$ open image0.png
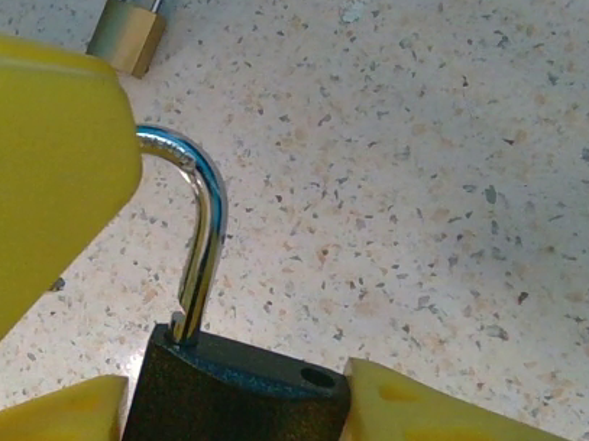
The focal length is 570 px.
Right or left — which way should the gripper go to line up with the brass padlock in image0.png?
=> Left.
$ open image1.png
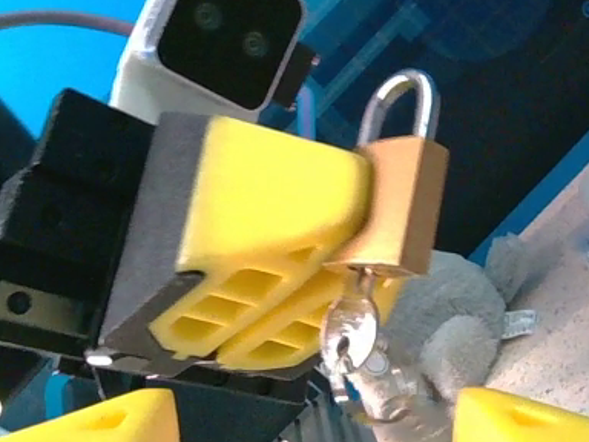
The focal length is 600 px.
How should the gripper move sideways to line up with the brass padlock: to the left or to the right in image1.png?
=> Right.
